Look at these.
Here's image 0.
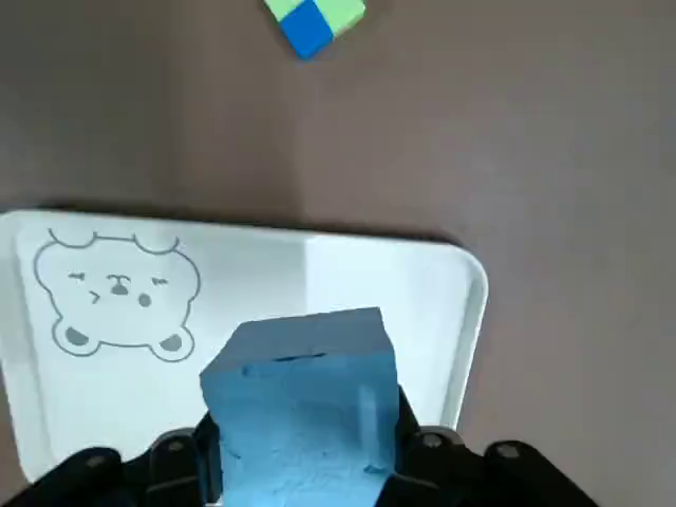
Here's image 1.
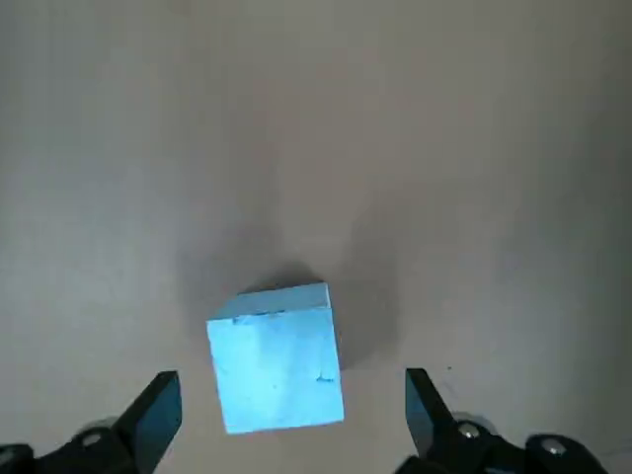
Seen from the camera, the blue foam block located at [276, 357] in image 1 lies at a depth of 0.190 m.
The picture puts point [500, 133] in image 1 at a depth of 0.229 m.
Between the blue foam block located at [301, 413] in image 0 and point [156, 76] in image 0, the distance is 0.197 m.
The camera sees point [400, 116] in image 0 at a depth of 0.232 m.
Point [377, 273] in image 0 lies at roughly 0.262 m from the camera.
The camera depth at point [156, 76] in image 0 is 0.221 m.
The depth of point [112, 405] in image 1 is 0.252 m.
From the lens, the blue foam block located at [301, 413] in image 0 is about 0.121 m away.
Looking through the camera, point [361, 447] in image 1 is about 0.252 m away.
